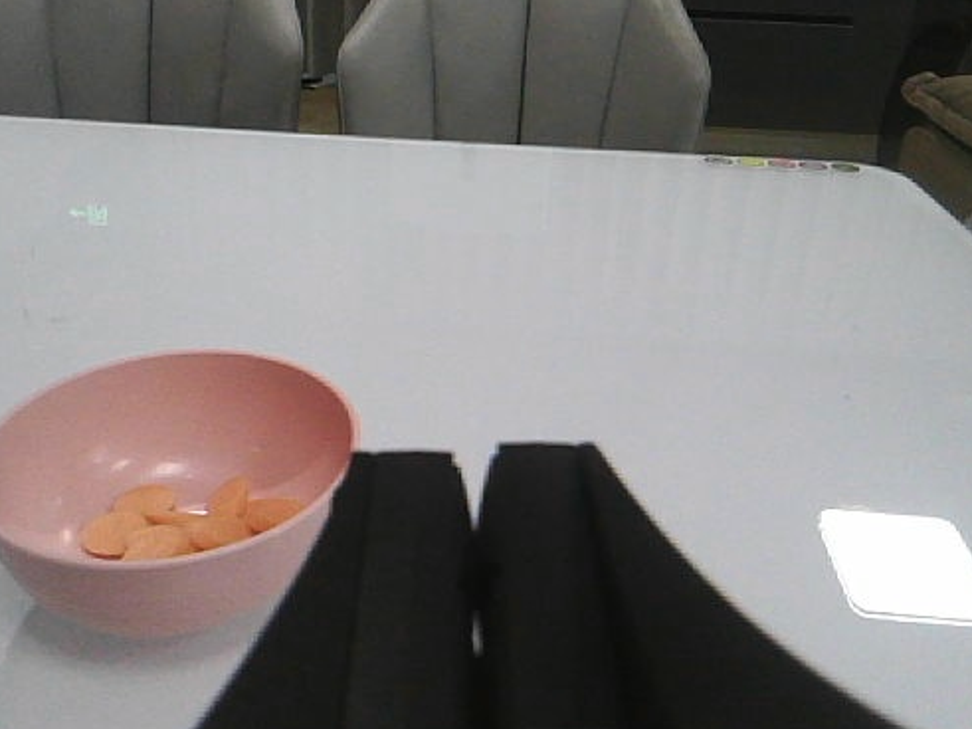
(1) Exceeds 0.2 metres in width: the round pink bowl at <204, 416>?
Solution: no
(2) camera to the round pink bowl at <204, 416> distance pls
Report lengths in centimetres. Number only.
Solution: 41.4
